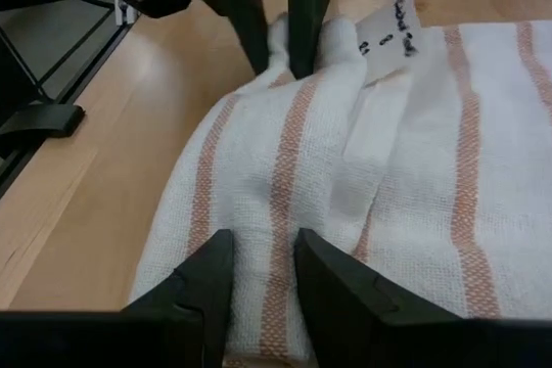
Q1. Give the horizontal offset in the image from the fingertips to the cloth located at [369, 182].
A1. I'd say 0.037 m right.

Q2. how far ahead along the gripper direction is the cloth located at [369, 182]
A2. The cloth located at [369, 182] is 0.014 m ahead.

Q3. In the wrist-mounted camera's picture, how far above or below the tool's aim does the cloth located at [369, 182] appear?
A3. Estimate: 0.016 m up.

